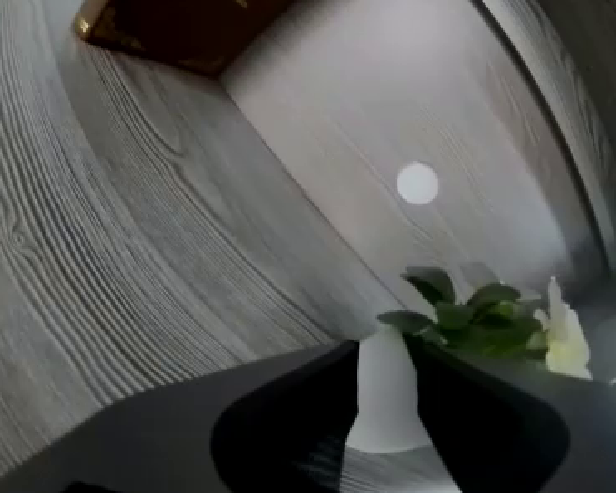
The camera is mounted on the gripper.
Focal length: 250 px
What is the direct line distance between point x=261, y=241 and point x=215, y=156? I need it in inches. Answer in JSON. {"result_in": 3}
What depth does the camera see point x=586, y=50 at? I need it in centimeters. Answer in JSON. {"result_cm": 9}
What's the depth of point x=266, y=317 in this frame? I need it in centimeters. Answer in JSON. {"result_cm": 16}
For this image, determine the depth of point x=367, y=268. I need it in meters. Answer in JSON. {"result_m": 0.31}
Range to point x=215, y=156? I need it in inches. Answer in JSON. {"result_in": 8}
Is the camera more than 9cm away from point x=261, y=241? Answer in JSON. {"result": true}
